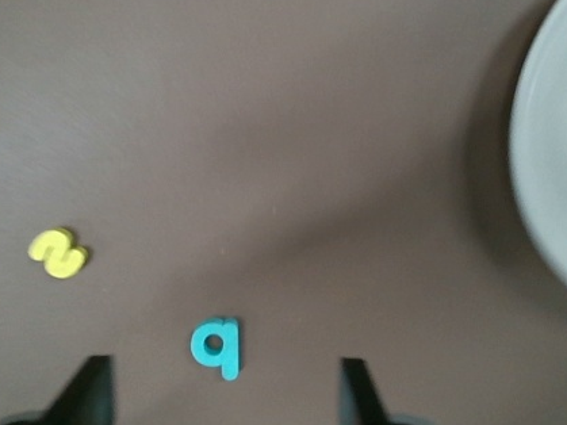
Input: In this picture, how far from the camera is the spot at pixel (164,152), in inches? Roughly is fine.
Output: 10 in
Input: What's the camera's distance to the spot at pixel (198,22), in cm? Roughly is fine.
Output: 25 cm
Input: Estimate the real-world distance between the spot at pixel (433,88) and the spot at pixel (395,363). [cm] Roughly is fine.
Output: 15 cm
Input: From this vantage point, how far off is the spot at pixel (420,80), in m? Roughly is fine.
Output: 0.26 m
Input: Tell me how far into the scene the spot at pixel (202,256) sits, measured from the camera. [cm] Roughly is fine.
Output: 27 cm
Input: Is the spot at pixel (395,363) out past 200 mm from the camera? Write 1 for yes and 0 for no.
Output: 1
